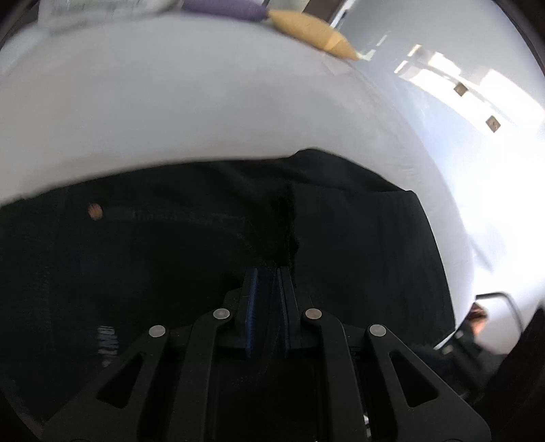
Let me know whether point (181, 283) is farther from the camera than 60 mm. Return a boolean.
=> true
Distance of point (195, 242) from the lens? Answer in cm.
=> 16.5 cm
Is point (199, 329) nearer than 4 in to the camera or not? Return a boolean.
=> true
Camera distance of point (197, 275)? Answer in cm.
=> 15.0 cm
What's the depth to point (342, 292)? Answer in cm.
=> 17.9 cm
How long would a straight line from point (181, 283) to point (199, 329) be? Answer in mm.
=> 86 mm
